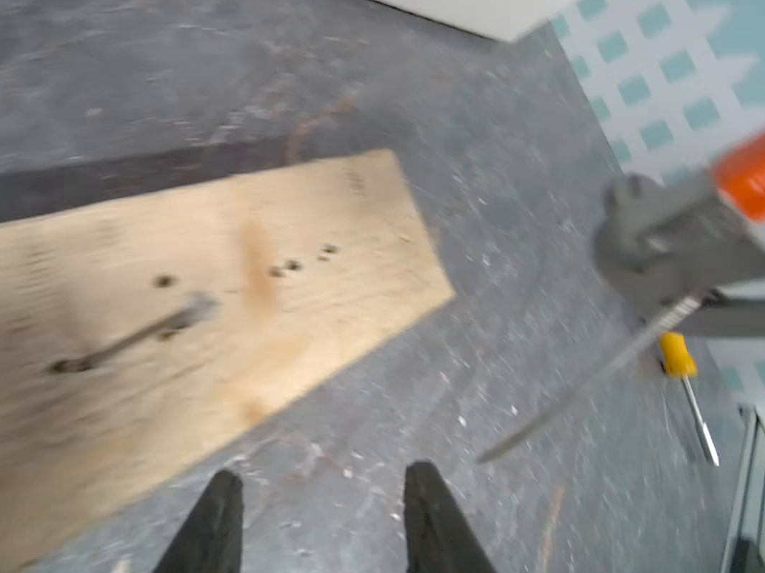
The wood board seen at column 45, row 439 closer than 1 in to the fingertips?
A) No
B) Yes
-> A) No
